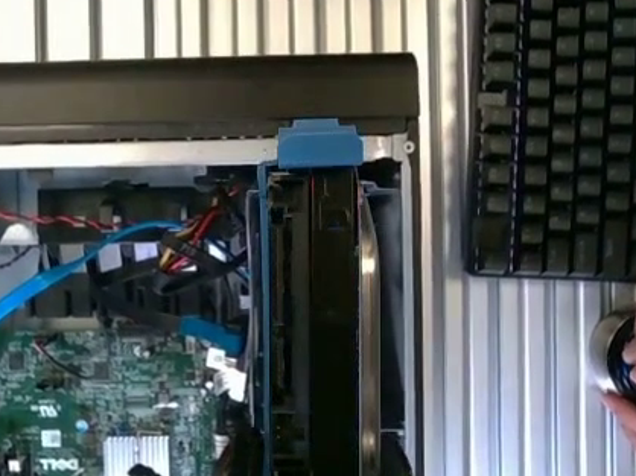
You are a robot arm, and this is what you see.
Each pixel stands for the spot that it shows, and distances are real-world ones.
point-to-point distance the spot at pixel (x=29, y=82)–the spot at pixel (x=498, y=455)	39.5 centimeters
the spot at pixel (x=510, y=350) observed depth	44.7 centimeters
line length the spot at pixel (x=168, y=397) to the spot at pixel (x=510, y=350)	24.6 centimeters
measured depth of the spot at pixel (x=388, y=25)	43.3 centimeters
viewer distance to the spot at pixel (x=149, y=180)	31.6 centimeters
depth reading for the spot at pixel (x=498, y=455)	44.9 centimeters
